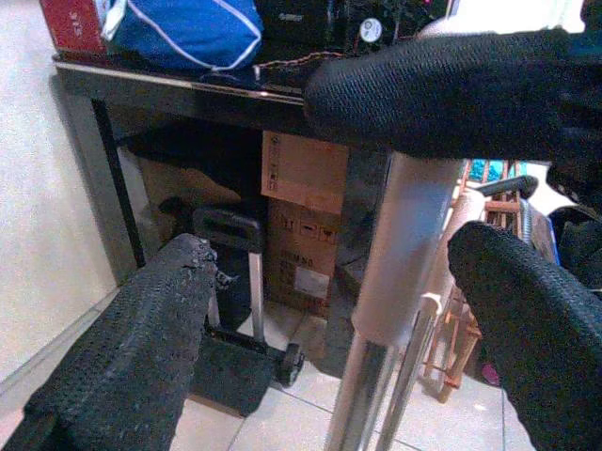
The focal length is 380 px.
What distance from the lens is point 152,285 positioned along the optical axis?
0.235 feet

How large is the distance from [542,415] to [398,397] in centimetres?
38.0

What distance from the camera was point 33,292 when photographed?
89.4 centimetres

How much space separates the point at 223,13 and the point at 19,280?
28.82 inches

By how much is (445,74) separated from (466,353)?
2.779 feet

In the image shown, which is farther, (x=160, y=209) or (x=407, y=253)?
(x=160, y=209)

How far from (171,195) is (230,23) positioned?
0.489 m

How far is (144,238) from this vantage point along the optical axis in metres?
1.079

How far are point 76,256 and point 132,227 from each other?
16.7 cm

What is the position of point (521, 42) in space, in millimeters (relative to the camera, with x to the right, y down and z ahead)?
(48, -41, 83)

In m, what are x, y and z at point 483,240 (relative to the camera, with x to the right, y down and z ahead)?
(0.043, 0.003, 0.090)

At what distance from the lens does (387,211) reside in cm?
11.4

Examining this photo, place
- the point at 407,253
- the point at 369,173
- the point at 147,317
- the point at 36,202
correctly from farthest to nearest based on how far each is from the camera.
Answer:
1. the point at 36,202
2. the point at 369,173
3. the point at 407,253
4. the point at 147,317

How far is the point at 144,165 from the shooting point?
0.994 m

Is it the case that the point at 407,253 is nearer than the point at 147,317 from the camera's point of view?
No

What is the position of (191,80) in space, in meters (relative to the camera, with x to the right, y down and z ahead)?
(-0.196, -0.261, 0.664)

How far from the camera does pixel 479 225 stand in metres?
0.095

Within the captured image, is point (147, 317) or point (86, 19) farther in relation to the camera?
point (86, 19)

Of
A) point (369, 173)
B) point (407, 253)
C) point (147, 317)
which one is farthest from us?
point (369, 173)

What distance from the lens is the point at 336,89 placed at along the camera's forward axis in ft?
0.304

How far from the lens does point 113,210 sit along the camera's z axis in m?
0.938

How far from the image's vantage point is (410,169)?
10.5cm

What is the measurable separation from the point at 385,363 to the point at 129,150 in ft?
3.138
